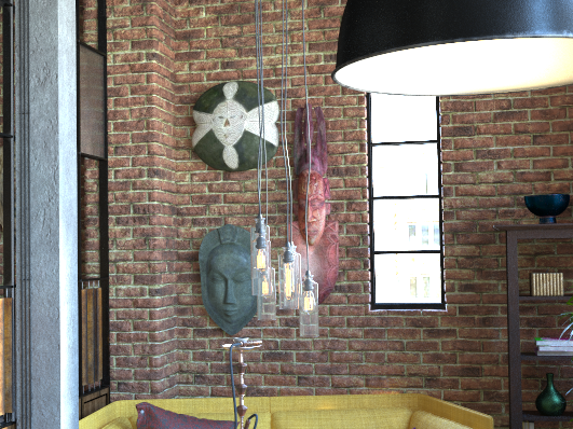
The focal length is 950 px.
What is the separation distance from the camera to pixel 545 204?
4.84 m

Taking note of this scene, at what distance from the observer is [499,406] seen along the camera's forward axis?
521 cm

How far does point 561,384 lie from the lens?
5153mm

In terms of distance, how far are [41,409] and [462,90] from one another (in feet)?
9.18

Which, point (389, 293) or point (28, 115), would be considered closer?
point (28, 115)

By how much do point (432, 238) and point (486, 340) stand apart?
2.07 ft

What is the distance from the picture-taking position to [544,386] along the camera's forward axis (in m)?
5.17

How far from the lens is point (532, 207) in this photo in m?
4.88

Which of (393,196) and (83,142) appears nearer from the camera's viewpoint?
(83,142)

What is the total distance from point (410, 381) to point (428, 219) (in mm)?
909

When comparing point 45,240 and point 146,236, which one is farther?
point 146,236

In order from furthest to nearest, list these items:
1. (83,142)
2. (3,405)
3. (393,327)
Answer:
(393,327) → (83,142) → (3,405)

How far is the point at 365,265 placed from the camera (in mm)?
5366

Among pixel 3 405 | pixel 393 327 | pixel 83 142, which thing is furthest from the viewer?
pixel 393 327

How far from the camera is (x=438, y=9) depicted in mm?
1448

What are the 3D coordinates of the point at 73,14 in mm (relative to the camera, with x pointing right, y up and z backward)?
(-978, 919, -4303)

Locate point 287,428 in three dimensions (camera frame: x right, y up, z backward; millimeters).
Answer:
(6, -1129, -5039)

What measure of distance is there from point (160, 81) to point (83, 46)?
51cm

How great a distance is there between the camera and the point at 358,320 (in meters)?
5.36

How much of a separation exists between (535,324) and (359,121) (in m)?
1.46

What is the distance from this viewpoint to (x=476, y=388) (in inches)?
206

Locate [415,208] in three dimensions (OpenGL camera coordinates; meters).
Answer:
(0.73, 0.03, -5.45)

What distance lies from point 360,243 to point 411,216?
34 cm
